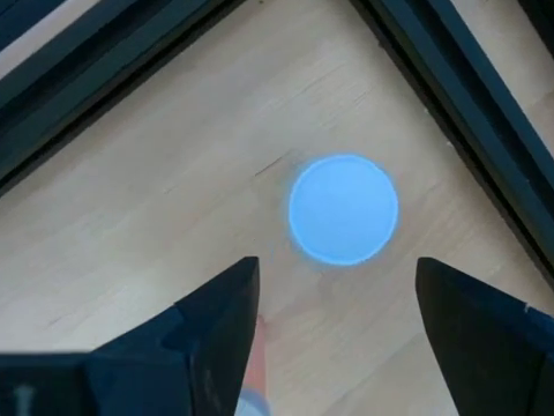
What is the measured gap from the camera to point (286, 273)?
0.493 ft

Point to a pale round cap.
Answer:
(343, 210)

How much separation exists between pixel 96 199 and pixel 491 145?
144mm

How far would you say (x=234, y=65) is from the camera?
0.138 m

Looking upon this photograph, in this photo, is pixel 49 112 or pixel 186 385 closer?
pixel 186 385

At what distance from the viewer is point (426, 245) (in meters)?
0.149

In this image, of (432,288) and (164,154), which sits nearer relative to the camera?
(432,288)

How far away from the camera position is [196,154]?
143mm

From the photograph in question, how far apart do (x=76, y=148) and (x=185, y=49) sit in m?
0.053

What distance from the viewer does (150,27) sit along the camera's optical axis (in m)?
0.121

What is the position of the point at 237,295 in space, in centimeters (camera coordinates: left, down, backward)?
(0.8, 1.8, -7.9)

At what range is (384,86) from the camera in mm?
140

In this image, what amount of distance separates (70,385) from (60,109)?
0.110 meters

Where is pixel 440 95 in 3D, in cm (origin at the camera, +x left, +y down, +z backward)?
(-5.6, -3.9, -12.5)

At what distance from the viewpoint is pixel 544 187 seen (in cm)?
12.7

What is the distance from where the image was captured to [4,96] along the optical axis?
121 millimetres

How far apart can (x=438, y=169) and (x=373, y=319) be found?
0.220ft

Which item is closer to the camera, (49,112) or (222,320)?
(222,320)
